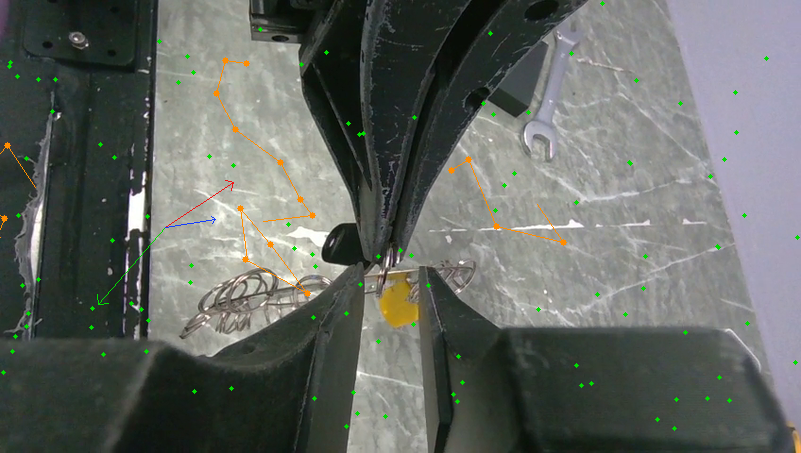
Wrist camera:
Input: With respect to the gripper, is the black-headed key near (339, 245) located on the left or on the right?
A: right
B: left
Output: B
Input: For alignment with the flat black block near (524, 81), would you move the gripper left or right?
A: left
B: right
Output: B
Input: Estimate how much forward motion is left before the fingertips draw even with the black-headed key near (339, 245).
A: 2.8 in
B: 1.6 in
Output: B
